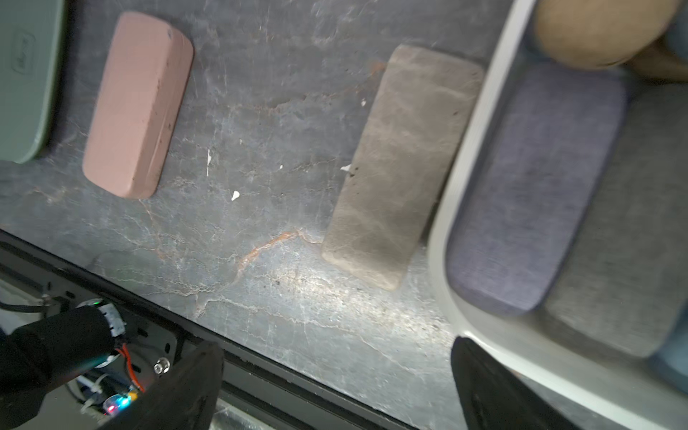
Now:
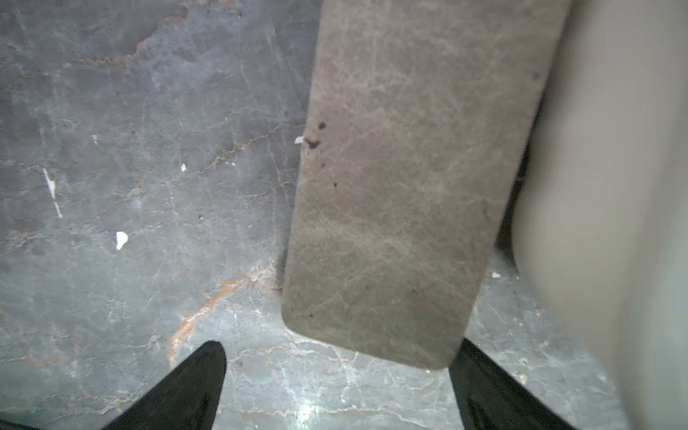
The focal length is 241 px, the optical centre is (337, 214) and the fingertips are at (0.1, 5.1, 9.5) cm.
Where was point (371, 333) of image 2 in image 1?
[361, 265]
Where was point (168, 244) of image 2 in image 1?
[259, 204]
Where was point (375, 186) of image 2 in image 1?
[374, 197]
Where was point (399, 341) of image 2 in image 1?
[373, 271]
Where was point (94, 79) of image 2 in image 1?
[251, 114]
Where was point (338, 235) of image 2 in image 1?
[355, 215]
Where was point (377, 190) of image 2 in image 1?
[375, 199]
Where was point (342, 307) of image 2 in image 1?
[350, 249]
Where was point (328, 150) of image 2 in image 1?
[357, 178]
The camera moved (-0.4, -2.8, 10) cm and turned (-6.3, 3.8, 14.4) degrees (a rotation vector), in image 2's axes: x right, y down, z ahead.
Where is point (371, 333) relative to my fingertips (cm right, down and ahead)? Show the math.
Same point in image 1: (361, 265)
Lens distortion: small
With the camera's turn undone = (361, 265) rotated by (6.3, -3.8, -14.4) degrees = (353, 233)
Shift in y = 233 - 333 = -100 px
Pixels from centre = 233 - 214 = 19 px
Depth = (focal length * move down - pixels from centre * move ahead) / shift = (241 * (-2.8) - 19 * 10) / (-100) = (-674.8 - 190) / (-100) = -864.8 / (-100) = 8.6 cm
Right of the camera ~ 1.2 cm
Down from the camera ~ 4.0 cm
Offset = (right, down, depth) - fingertips = (1.2, 4.0, 8.6) - (0.1, 5.1, 9.5) = (1.1, -1.1, -0.9) cm
Would the fingertips close on that exact spot? maybe
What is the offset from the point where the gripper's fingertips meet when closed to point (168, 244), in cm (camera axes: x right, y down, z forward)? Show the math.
Same point in image 1: (259, 204)
Lens distortion: small
With the camera's turn undone = (259, 204) rotated by (6.3, -3.8, -14.4) degrees = (237, 199)
Shift in x = 237 - 168 = 69 px
Pixels from centre = 237 - 337 = -100 px
Depth = (focal length * move right - pixels from centre * move ahead) / shift = (241 * (-0.4) - (-100) * 10) / 69 = (-96.4 - (-1000)) / 69 = 903.6 / 69 = 13.1 cm
Right of the camera = (x - centre x) * depth / focal length = (168 - 337) * 13.1 / 241 = -9.2 cm
Down from the camera = (y - centre y) * depth / focal length = (244 - 214) * 13.1 / 241 = 1.6 cm
Offset = (right, down, depth) - fingertips = (-9.2, 1.6, 13.1) - (0.1, 5.1, 9.5) = (-9.3, -3.5, 3.6) cm
Would the fingertips close on that exact spot? no
